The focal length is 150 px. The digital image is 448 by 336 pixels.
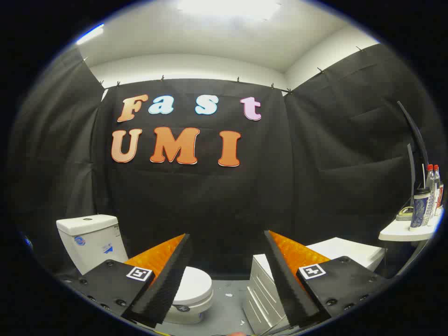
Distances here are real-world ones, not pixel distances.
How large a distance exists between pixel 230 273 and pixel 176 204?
0.930m

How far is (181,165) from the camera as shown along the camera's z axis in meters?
1.223

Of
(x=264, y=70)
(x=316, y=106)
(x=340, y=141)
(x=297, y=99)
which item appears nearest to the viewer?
(x=340, y=141)

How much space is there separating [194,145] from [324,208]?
120.9cm

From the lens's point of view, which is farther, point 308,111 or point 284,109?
point 284,109

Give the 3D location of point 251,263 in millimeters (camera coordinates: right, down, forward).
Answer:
(247, 1016, 1142)

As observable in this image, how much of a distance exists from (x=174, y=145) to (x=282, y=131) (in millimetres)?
999

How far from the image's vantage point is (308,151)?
1.173m

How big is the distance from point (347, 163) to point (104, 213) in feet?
6.901

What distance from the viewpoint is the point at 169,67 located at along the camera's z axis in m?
1.496

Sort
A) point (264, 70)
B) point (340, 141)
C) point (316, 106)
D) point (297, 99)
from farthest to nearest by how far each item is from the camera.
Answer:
point (264, 70) > point (297, 99) > point (316, 106) > point (340, 141)

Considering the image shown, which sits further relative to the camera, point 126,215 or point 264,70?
point 264,70

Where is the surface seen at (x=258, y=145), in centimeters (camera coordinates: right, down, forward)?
(30.3, -23.7, 131.9)

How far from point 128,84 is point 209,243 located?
2.227 m

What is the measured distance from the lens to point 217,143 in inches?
50.57

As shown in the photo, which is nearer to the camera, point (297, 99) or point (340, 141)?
point (340, 141)

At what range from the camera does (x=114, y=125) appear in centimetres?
122.7

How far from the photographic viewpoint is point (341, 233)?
759 mm

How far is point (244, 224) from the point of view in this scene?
47.22 inches

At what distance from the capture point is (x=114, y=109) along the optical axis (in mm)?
1255

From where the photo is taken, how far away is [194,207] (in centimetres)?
118.2

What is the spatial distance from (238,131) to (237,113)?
0.708ft

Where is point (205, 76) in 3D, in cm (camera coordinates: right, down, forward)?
(-22.9, -121.8, 147.9)
